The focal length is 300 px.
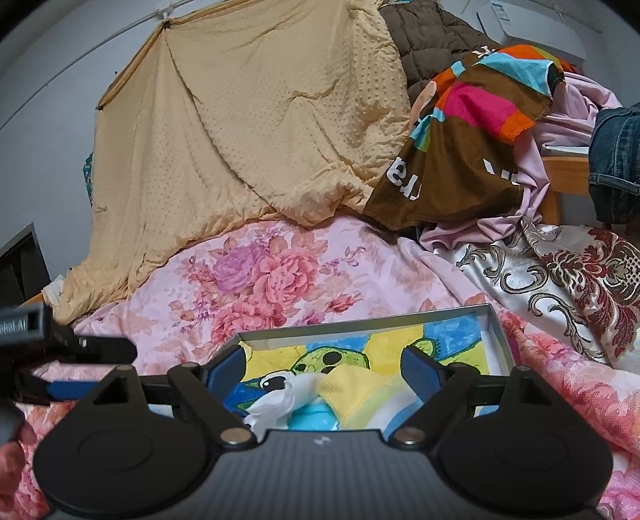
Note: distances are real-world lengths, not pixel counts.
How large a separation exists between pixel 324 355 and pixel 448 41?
81.7cm

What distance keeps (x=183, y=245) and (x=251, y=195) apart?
21.7 centimetres

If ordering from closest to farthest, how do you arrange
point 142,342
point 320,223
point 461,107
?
point 461,107 < point 142,342 < point 320,223

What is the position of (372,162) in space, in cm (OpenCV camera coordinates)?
(11.0, -26.2, 63.4)

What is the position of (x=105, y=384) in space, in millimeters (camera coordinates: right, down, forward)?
(-66, 32, 67)

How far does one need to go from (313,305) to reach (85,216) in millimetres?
1256

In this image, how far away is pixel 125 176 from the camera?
88.4 cm

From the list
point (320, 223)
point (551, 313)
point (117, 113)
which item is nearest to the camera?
point (551, 313)

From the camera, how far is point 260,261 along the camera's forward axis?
0.62 m

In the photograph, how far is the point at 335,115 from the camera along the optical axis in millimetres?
801

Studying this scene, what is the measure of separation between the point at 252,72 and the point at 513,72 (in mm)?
862

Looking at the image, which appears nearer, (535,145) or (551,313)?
(551,313)

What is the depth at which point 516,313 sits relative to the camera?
0.29 meters

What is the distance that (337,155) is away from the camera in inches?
30.96

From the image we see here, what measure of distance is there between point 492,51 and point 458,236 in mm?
482

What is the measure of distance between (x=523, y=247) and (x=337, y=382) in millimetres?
335

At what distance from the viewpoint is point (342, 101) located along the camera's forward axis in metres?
0.77

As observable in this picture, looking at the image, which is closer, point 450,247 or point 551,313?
point 551,313

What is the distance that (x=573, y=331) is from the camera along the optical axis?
20.6 cm

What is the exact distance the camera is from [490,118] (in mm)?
367

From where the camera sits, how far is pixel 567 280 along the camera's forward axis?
0.23m

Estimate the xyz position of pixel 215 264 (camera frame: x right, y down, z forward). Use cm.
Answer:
(-24.2, -3.0, 63.4)

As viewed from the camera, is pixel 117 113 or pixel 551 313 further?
pixel 117 113
